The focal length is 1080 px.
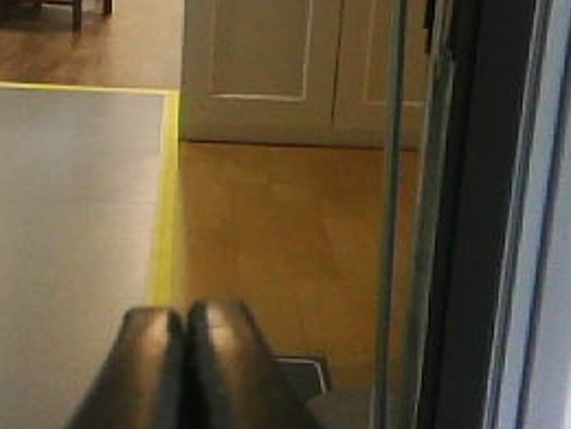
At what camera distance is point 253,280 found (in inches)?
96.12

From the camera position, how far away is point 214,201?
286.0 cm

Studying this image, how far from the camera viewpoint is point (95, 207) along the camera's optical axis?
288.6cm

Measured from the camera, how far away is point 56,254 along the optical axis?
2.590m

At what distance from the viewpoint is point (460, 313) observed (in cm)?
71.5

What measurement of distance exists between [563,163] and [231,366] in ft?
1.904

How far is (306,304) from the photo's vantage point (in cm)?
234.0

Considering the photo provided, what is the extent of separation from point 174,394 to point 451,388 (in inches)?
25.59

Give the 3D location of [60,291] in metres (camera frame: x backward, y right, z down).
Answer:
(-2.408, -0.499, 0.171)

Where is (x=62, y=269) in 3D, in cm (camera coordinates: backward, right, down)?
(-251.1, -51.6, 12.8)

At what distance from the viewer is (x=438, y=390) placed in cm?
74.1

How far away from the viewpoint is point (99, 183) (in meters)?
3.057

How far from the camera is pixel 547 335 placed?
2.246 ft

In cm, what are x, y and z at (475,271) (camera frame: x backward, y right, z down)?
(-70.0, 11.7, 3.4)

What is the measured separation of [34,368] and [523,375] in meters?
1.524
